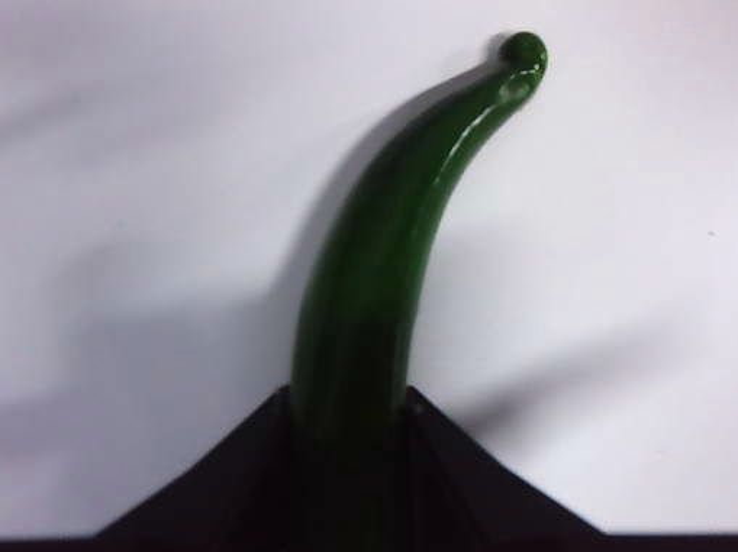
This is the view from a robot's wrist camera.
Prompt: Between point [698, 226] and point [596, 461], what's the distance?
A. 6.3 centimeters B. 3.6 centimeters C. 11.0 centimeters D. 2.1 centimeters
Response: A.

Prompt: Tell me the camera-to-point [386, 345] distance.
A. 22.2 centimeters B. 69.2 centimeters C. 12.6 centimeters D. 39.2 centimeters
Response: C.

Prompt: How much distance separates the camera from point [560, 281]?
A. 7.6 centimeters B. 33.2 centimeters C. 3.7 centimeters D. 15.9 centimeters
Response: D.

